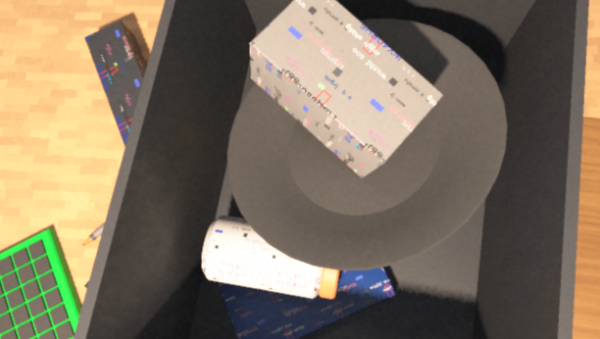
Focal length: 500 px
- Judging from the image, how far is the point at (x=123, y=316) from the plate at (x=388, y=200)?
- 216 millimeters
- Of the jar at (x=260, y=263) and the plate at (x=388, y=200), which lies nearer to the camera?
- the plate
- i need the depth for the box at (x=340, y=79)
- 335 millimeters
- Tell me the distance from the viewpoint to the point at (x=445, y=15).
- 490 millimeters
- what depth is the point at (x=396, y=154) at
- 404 millimeters
